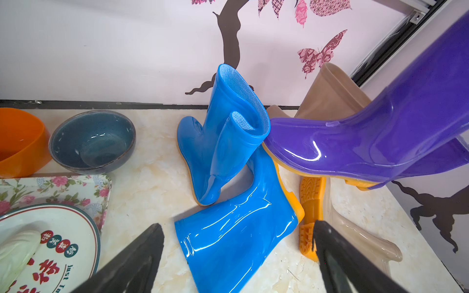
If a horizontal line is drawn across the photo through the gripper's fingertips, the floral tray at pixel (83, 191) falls above it.
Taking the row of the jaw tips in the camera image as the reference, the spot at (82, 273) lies below it.
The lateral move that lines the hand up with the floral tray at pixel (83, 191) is 307 mm to the left.
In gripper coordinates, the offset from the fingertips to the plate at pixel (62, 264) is 282 mm to the left, 200 mm down and 90 mm forward.
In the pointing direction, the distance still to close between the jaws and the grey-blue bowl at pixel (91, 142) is 265 mm.
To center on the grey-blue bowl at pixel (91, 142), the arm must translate left.
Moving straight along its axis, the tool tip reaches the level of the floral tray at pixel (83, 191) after 189 mm.
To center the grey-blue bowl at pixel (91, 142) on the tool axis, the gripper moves 325 mm to the left and 83 mm down.
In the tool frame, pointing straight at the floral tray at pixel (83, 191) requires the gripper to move down.
